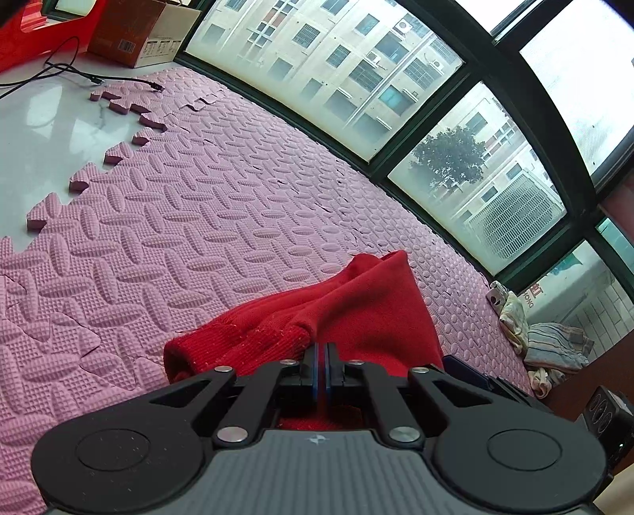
please estimate depth for the red garment at 357,309
Answer: 197 mm
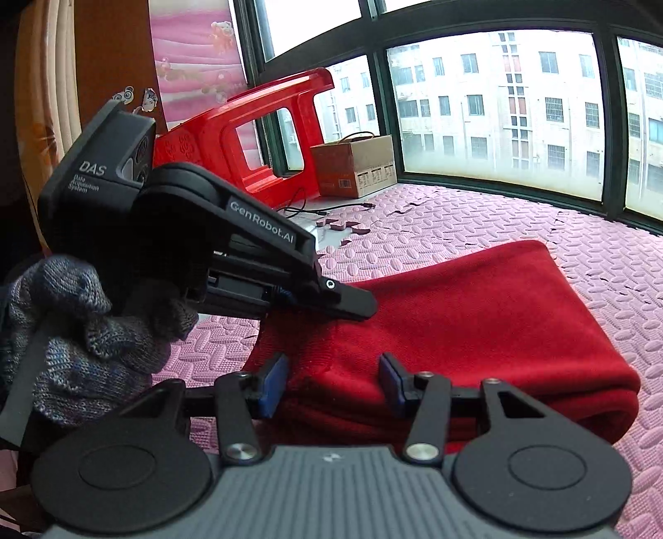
please estimate depth for the pink foam mat at 477,216
Answer: 483 mm
